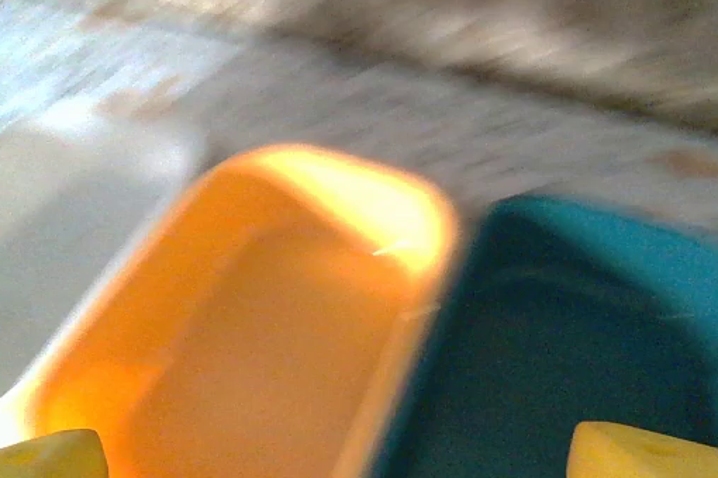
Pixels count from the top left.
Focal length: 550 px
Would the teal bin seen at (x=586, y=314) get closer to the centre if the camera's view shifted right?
yes

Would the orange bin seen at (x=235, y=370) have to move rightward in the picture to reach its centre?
yes

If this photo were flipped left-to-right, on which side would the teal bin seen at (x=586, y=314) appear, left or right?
left

